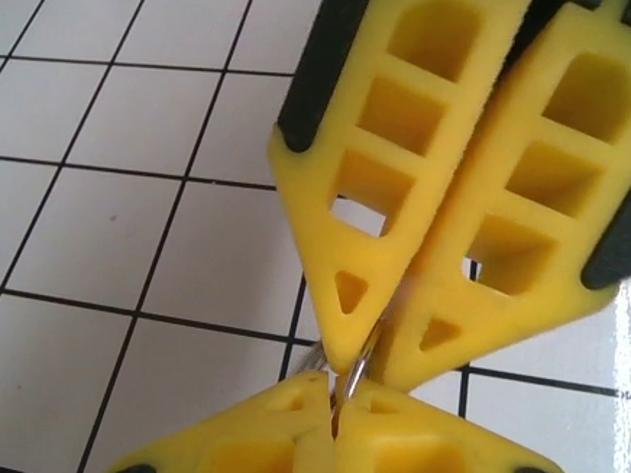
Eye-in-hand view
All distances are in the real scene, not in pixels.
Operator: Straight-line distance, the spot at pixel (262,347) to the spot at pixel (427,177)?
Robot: 27.5 cm
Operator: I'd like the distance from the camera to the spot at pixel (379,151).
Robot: 8.0 cm
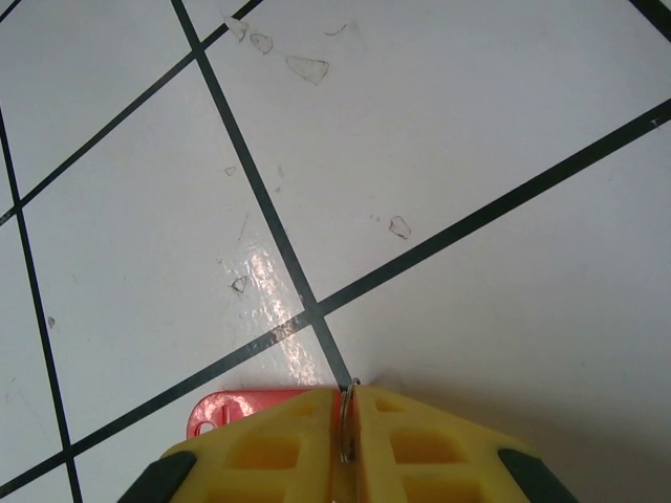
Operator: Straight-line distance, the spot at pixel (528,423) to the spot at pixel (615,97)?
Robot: 7.2 cm
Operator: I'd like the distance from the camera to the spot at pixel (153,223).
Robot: 13.6 cm
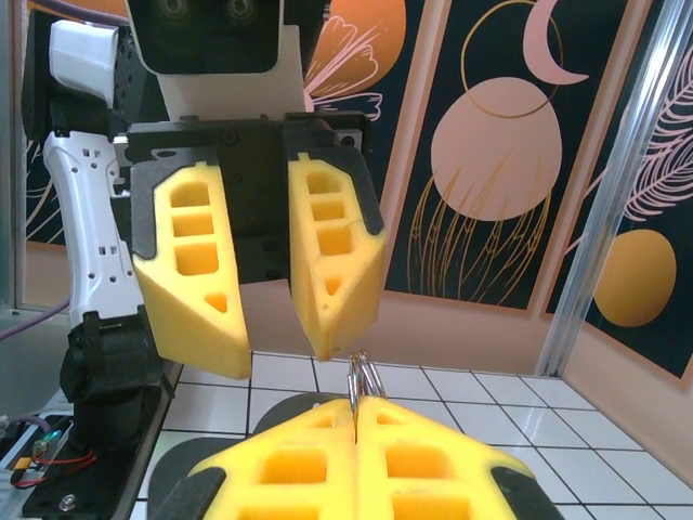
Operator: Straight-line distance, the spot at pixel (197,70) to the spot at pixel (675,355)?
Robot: 80.4 cm
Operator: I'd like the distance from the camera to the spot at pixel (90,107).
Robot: 43.1 cm
